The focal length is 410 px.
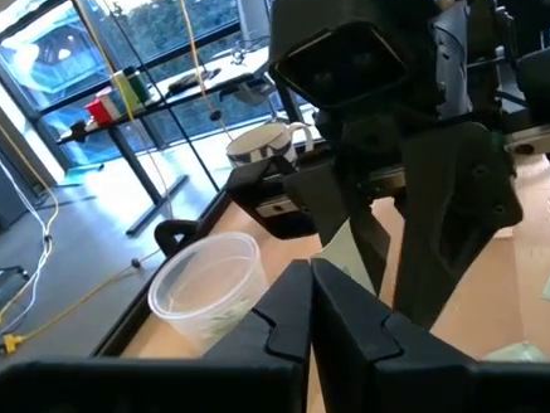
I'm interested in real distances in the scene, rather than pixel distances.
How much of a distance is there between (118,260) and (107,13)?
7.203 ft

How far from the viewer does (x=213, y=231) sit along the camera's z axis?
0.592 meters

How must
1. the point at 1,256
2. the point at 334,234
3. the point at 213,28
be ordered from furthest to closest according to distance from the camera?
the point at 1,256, the point at 213,28, the point at 334,234

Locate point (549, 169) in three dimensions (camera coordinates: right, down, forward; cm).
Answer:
(28.2, -3.8, 42.3)

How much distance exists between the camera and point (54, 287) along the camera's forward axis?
2706 millimetres

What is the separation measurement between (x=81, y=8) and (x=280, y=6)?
404.9 cm

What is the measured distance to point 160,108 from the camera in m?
2.168

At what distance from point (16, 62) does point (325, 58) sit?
497.8 centimetres

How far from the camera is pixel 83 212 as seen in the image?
148.12 inches

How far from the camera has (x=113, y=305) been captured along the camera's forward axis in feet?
7.302

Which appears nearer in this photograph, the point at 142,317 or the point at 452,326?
the point at 452,326

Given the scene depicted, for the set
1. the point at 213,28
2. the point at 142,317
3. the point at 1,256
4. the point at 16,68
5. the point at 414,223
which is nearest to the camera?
the point at 414,223

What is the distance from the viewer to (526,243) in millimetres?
355

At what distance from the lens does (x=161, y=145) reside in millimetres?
3675

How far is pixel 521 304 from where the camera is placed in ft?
1.011

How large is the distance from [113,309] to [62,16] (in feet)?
9.776

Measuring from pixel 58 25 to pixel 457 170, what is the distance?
451.3cm

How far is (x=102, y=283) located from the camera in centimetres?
249.2

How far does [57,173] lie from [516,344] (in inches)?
199.60

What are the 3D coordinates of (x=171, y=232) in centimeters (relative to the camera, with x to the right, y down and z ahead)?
(-15.2, 3.8, 59.3)

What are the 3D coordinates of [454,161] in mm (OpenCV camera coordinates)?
(66, -16, 150)

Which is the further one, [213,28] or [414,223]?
[213,28]

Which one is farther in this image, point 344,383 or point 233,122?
point 233,122
